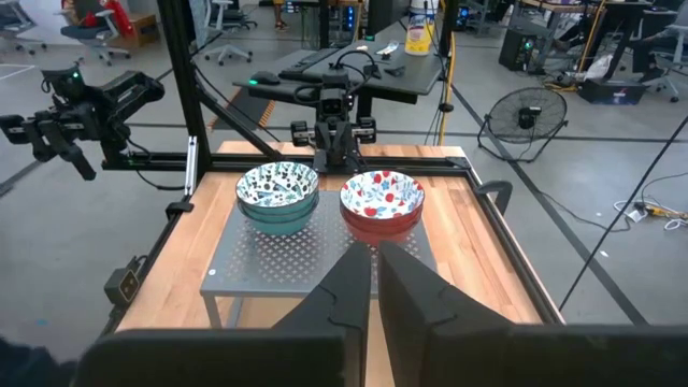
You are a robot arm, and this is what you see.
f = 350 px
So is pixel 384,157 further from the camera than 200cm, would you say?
nope
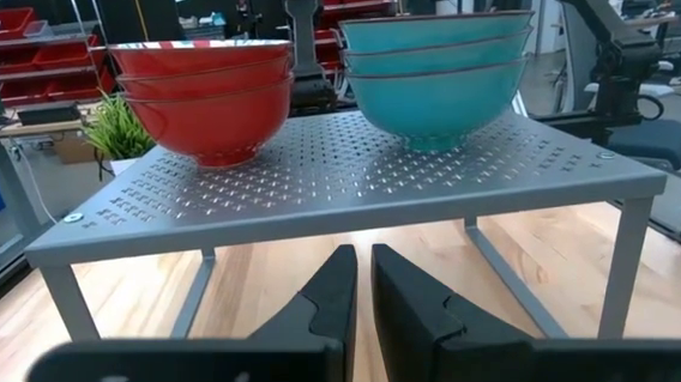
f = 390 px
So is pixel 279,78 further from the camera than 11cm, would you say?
yep
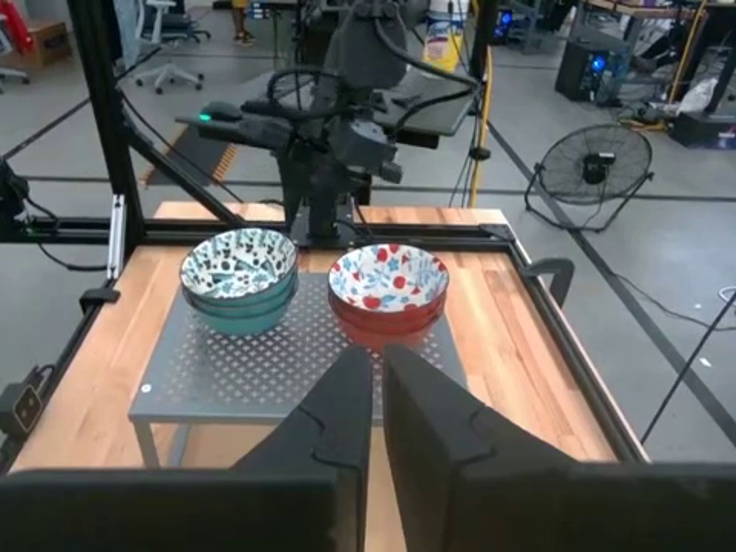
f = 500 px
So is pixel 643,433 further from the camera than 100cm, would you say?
yep
